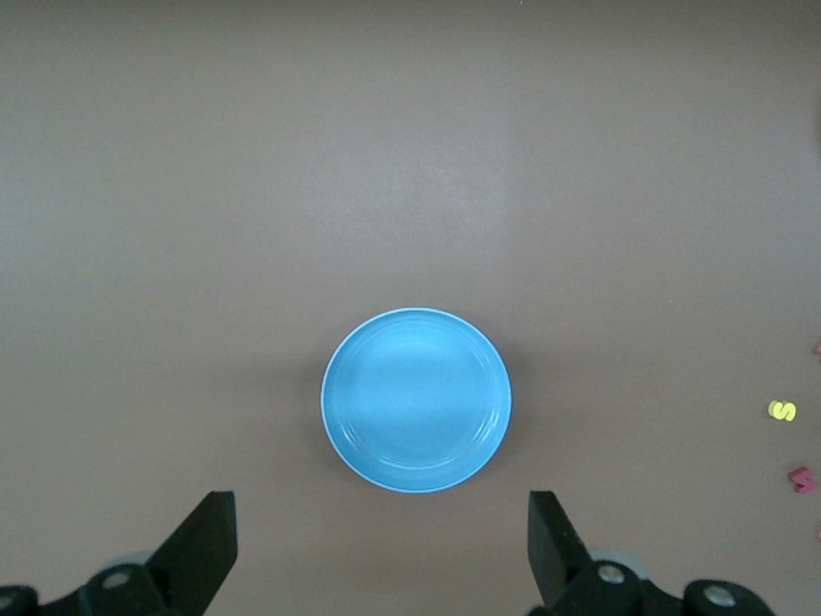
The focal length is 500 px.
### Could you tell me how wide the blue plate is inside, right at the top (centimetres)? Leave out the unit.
18.6

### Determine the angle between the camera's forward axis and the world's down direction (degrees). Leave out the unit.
5

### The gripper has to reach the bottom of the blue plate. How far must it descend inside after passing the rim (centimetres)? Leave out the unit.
1.9

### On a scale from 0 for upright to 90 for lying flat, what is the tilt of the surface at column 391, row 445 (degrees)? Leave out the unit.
88

